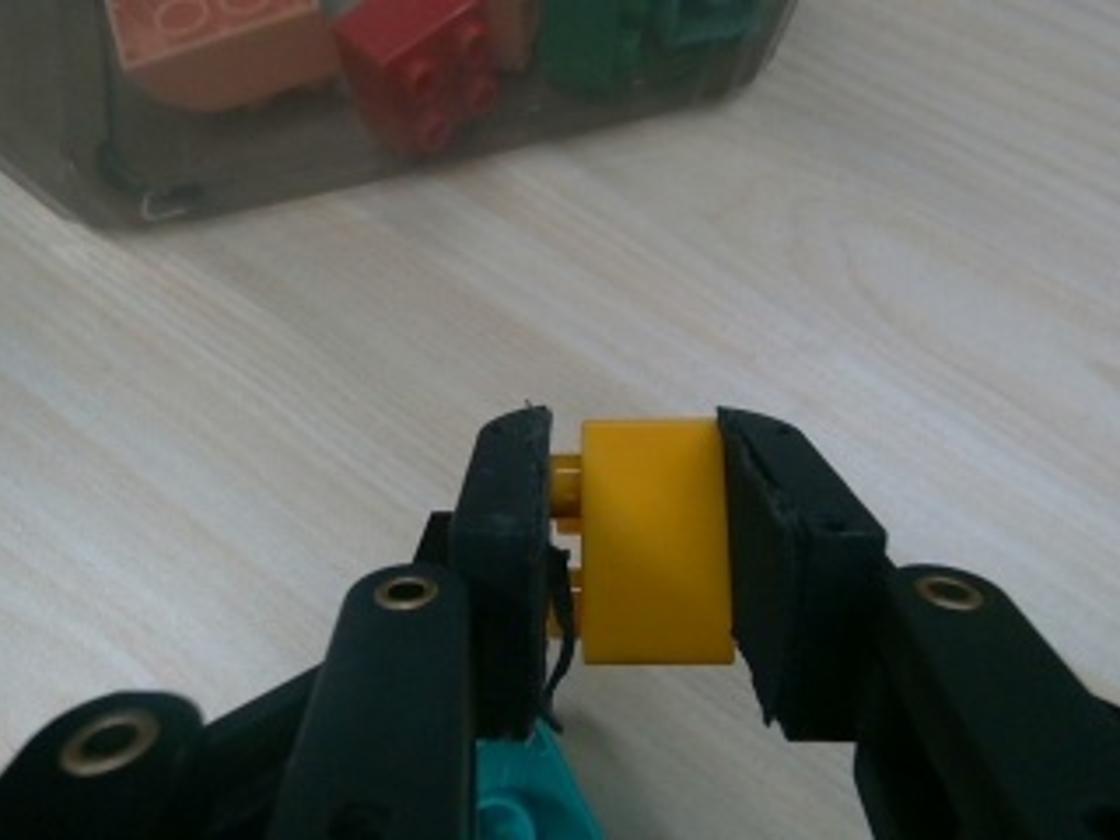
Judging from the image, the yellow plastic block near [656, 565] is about 3.0 cm long.
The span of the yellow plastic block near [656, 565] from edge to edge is 1.7 cm.
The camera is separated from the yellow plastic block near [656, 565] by 9.2 cm.
